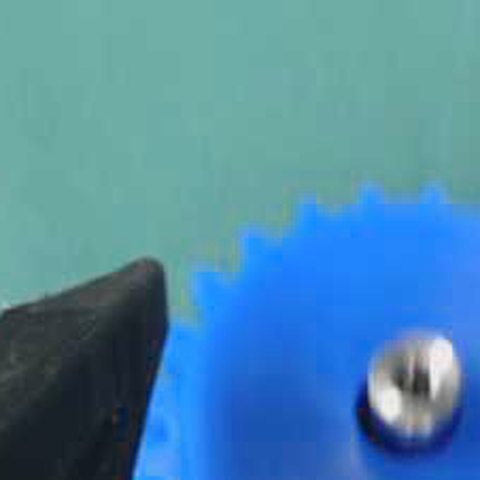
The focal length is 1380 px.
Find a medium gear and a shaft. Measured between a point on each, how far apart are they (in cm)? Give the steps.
Medium gear: pixel (398, 472), depth ≈ 17.5 cm
Shaft: pixel (415, 379), depth ≈ 17.5 cm
Gap across the image ≈ 1.2 cm
Depth gap = 17.5 - 17.5 = 0.0 cm
Total distance = √(gap across the image² + depth gap²) = √(1.2² + 0.0²) = 1.2 cm
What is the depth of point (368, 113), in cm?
24.7
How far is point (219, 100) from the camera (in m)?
0.247
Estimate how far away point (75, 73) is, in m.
0.249
